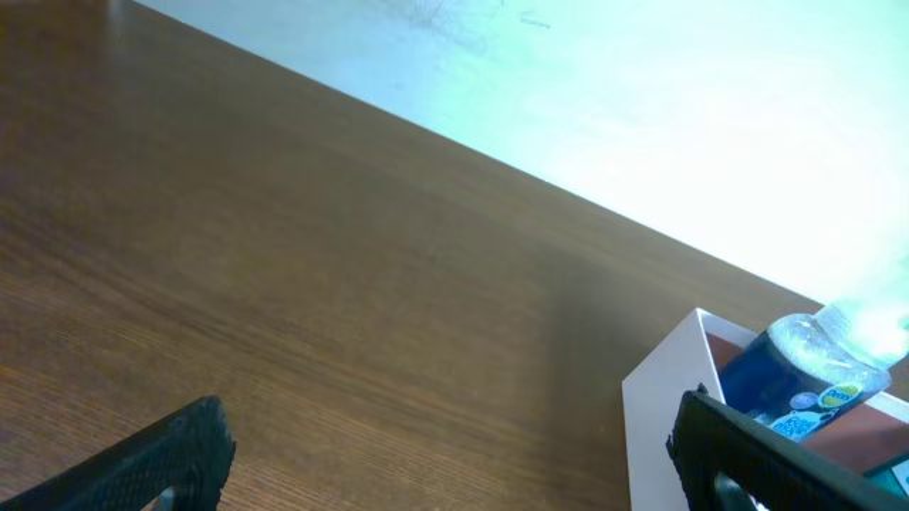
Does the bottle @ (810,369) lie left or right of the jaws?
Right.

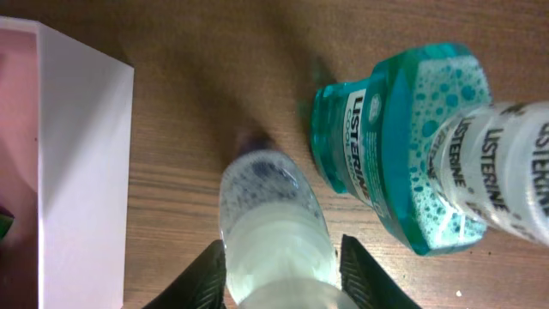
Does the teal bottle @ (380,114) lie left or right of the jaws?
Right.

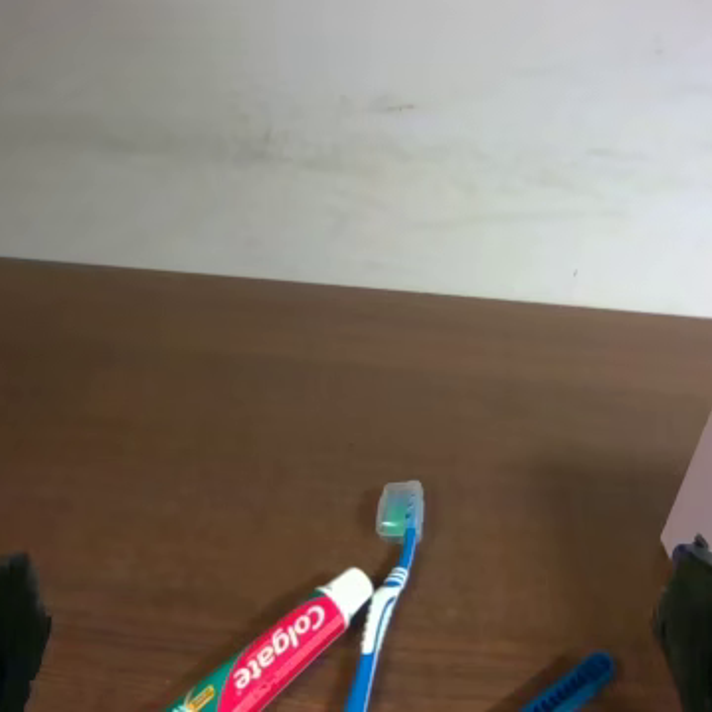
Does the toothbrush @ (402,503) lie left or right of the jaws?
Right.

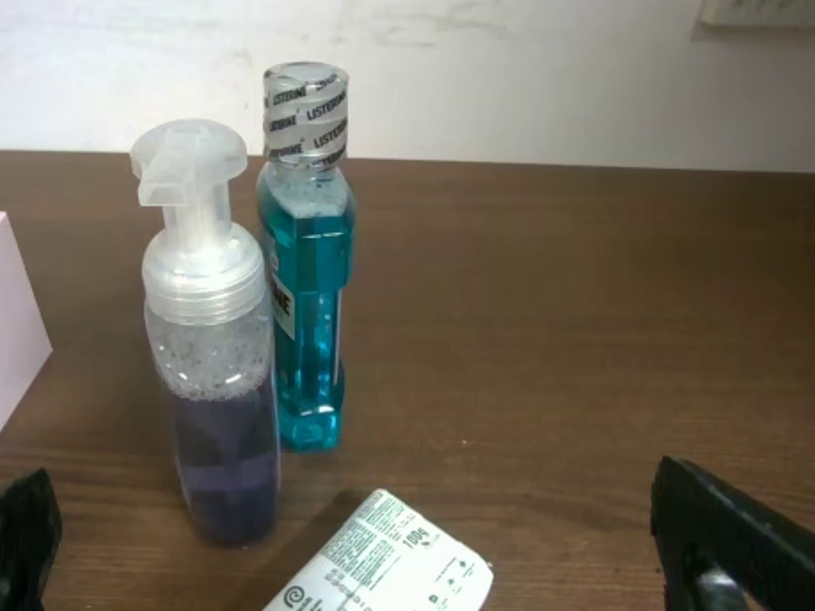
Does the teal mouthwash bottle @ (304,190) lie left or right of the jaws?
Left.

